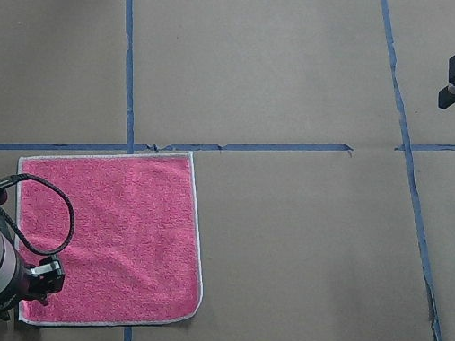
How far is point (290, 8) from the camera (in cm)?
98.5
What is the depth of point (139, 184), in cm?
87.4
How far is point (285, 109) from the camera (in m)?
0.925
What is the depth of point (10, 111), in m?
0.919
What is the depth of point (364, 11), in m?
0.983
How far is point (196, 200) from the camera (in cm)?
86.8
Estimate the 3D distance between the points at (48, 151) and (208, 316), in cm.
32.5
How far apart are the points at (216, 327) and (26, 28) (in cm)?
54.1
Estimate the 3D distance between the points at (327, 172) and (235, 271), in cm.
20.1
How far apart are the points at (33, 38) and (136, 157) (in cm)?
26.0
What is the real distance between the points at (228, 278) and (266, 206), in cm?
11.7
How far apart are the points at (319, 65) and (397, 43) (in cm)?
13.2
